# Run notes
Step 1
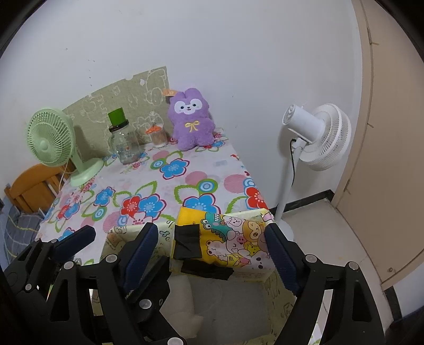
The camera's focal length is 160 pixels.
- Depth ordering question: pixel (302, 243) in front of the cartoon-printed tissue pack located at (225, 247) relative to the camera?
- nope
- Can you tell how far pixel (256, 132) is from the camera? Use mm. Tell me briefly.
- I'd estimate 674 mm.
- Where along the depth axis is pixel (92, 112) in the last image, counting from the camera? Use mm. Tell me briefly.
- Looks like 480 mm.
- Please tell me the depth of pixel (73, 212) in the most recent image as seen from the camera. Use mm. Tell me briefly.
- Depth: 353 mm.
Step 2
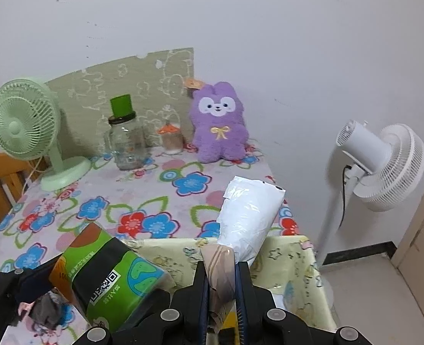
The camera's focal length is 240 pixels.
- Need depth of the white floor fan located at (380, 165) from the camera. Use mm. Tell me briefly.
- Looks like 543 mm.
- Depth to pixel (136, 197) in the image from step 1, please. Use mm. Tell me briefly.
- Depth: 366 mm.
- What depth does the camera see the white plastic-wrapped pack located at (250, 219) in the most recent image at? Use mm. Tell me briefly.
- Depth: 125 mm.
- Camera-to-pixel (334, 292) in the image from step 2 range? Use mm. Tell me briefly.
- Depth: 935 mm.
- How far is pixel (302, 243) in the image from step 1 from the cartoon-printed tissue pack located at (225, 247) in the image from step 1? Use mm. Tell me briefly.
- Estimated: 1069 mm.
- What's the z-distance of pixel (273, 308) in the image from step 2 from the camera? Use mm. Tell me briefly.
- Estimated at 78 mm.
